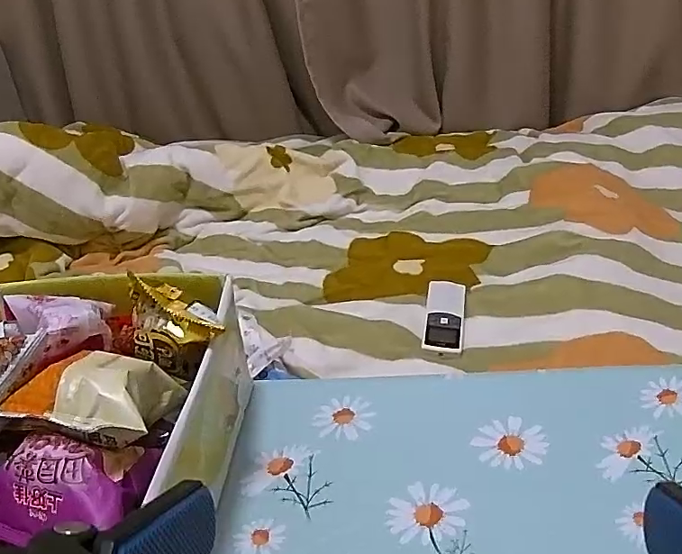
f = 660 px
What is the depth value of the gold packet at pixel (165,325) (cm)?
The estimated depth of the gold packet at pixel (165,325) from the camera is 47.9 centimeters.

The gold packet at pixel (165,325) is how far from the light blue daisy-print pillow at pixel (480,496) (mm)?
The straight-line distance between the light blue daisy-print pillow at pixel (480,496) and the gold packet at pixel (165,325) is 269 millimeters.

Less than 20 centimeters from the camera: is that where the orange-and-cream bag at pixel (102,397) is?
No.

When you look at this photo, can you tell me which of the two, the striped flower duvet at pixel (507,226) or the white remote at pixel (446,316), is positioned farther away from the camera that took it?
Comparing how far the striped flower duvet at pixel (507,226) and the white remote at pixel (446,316) are from the camera, the farther is the striped flower duvet.

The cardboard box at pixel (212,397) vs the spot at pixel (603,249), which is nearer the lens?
Of the spot at pixel (603,249) and the cardboard box at pixel (212,397), the one nearer the lens is the cardboard box at pixel (212,397).

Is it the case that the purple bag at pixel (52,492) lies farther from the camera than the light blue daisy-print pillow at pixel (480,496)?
No.

